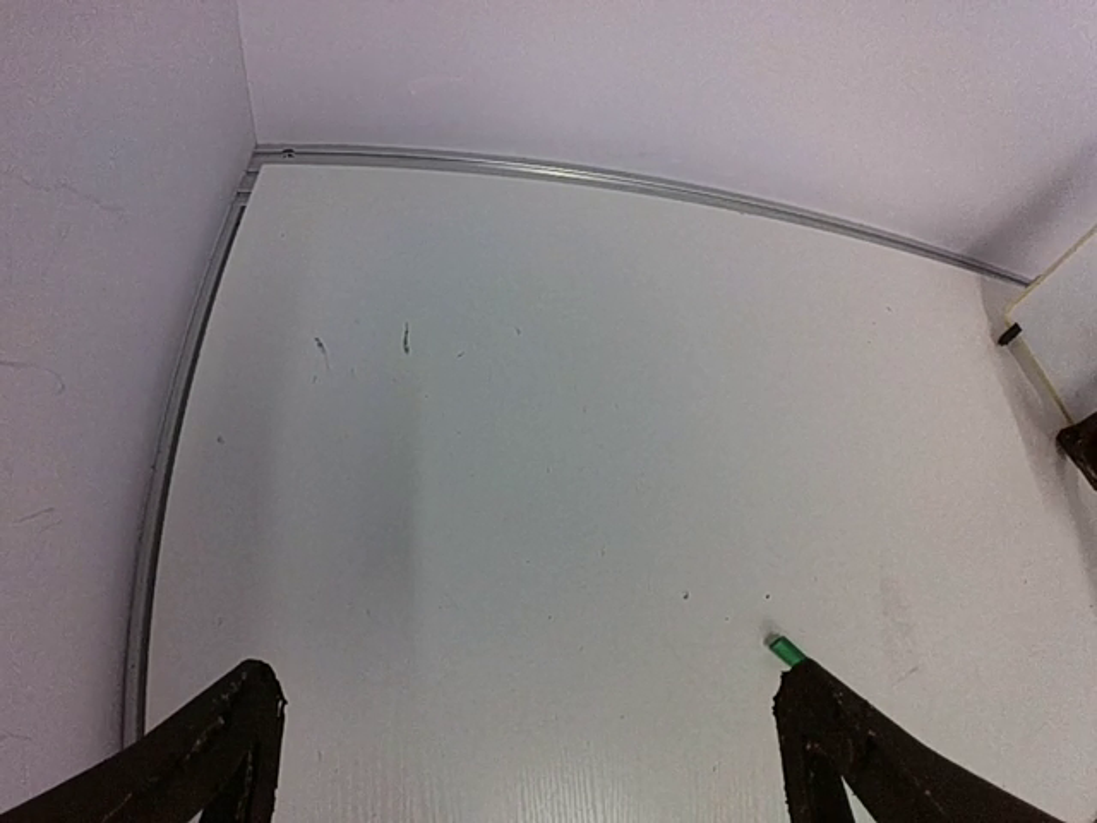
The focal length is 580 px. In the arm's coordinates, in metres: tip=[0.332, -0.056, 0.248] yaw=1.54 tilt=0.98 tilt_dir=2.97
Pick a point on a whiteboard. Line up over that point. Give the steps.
Whiteboard: at (527, 441)
Spot straight below the gripper: (445, 701)
Offset right in the image ≈ 0.047 m
Offset up in the image ≈ 0.173 m
Image right, in the arm's axes = (cos(yaw), sin(yaw)) = (cos(1.54), sin(1.54)) = (0.031, 1.000)
Image up, in the arm's axes = (-sin(yaw), cos(yaw)) = (-1.000, 0.031)
Move = offset right × image right + offset up × image up = 0.047 × (0.031, 1.000) + 0.173 × (-1.000, 0.031) = (-0.172, 0.052) m
Target = tip + move = (0.332, -0.056) + (-0.172, 0.052) = (0.160, -0.004) m
Length of the move = √((-0.172)² + 0.052²) = 0.180 m
Lined up before moving (within 0.02 m)? 0.180 ≥ 0.02, so no
